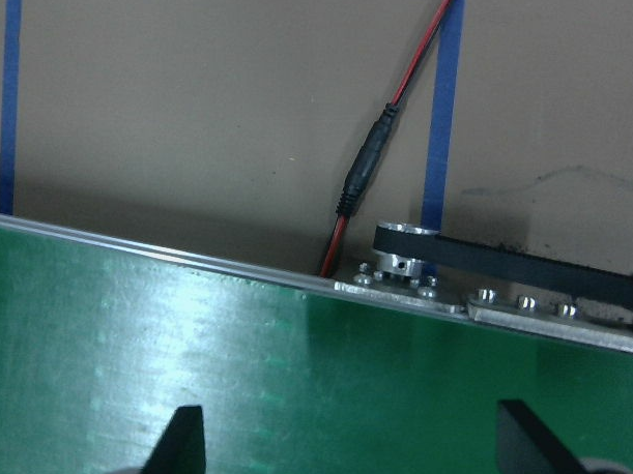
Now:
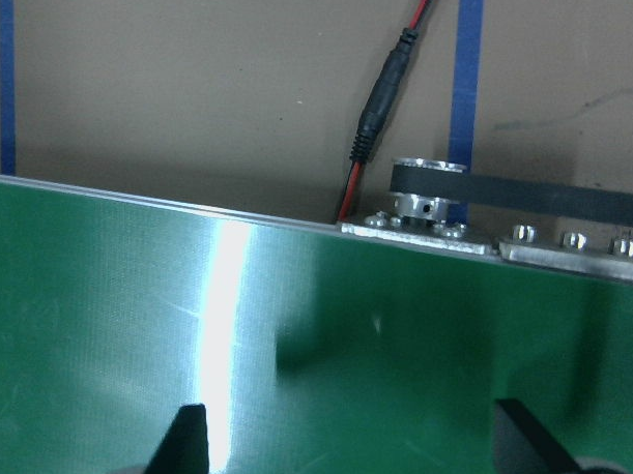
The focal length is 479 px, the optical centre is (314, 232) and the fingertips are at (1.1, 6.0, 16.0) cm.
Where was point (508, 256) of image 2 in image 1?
[473, 316]
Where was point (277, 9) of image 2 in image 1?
[274, 75]
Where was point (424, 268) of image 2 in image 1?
[403, 324]
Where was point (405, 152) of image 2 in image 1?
[385, 211]
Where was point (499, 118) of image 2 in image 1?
[466, 185]
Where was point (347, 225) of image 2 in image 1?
[340, 283]
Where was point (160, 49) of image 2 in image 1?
[162, 101]
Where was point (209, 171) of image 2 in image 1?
[206, 216]
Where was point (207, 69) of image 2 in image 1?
[207, 123]
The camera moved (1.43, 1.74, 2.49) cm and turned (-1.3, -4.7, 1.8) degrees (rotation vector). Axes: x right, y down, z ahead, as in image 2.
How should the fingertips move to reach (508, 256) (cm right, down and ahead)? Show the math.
In image 1: (473, 316)
Lens distortion: small
Without the rotation = (473, 316) rotated by (1.3, 4.7, -1.8) degrees = (520, 302)
Parallax in y = 302 - 256 = 46 px
Pixels from centre = 302 - 232 = 70 px
Depth = (focal length × move down - pixels from centre × move ahead) / parallax = (479 × 1.74 - 70 × 2.49) / 46 = (833.46 - 174.3) / 46 = 659.16 / 46 = 14.3 cm
Right of the camera = (x - centre x) × depth / focal length = (508 - 314) × 14.3 / 479 = 5.8 cm
Down from the camera = (y - centre y) × depth / focal length = (256 - 232) × 14.3 / 479 = 0.7 cm
From the fingertips = (right, down, depth) - fingertips = (5.8, 0.7, 14.3) - (1.1, 6.0, 16.0) = (4.7, -5.3, -1.7) cm
Between the fingers? no
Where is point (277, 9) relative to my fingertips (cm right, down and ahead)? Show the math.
In image 1: (274, 75)
Lens distortion: small
Without the rotation = (274, 75) rotated by (1.3, 4.7, -1.8) degrees = (308, 64)
Parallax in y = 64 - 9 = 55 px
Pixels from centre = 64 - 232 = -168 px
Depth = (focal length × move down - pixels from centre × move ahead) / parallax = (479 × 1.74 - (-168) × 2.49) / 55 = (833.46 - (-418.32)) / 55 = 1251.78 / 55 = 22.8 cm
Right of the camera = (x - centre x) × depth / focal length = (277 - 314) × 22.8 / 479 = -1.8 cm
Down from the camera = (y - centre y) × depth / focal length = (9 - 232) × 22.8 / 479 = -10.6 cm
From the fingertips = (right, down, depth) - fingertips = (-1.8, -10.6, 22.8) - (1.1, 6.0, 16.0) = (-2.9, -16.6, 6.8) cm
Between the fingers? no
